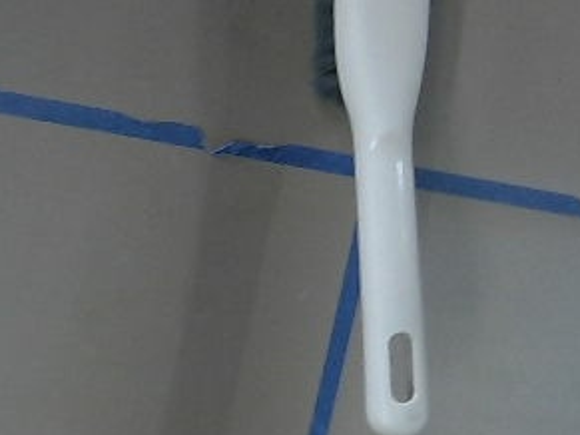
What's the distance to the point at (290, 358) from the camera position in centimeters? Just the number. 44.5
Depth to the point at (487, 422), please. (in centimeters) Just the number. 47.3
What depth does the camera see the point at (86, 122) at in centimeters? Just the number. 41.0
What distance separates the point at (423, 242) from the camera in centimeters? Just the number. 45.3
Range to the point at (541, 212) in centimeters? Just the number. 46.5
